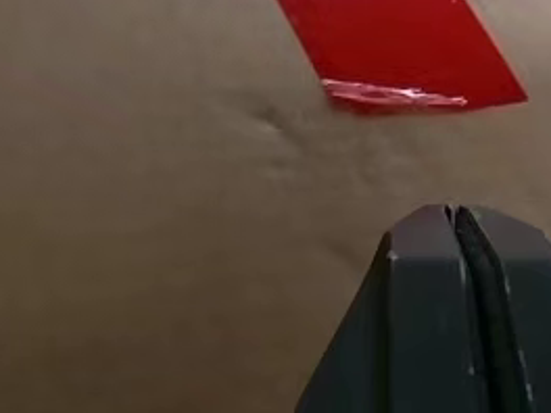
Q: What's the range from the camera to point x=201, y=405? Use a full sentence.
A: From where the picture was taken, point x=201, y=405 is about 8.6 centimetres away.
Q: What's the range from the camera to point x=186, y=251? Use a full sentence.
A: From where the picture was taken, point x=186, y=251 is about 9.4 centimetres away.
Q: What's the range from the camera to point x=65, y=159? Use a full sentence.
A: From where the picture was taken, point x=65, y=159 is about 9.4 centimetres away.
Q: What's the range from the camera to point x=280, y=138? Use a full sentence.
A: From where the picture was taken, point x=280, y=138 is about 10.9 centimetres away.
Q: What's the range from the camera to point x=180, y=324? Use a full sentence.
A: From where the picture was taken, point x=180, y=324 is about 8.9 centimetres away.
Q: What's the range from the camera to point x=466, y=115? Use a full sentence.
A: From where the picture was taken, point x=466, y=115 is about 13.0 centimetres away.
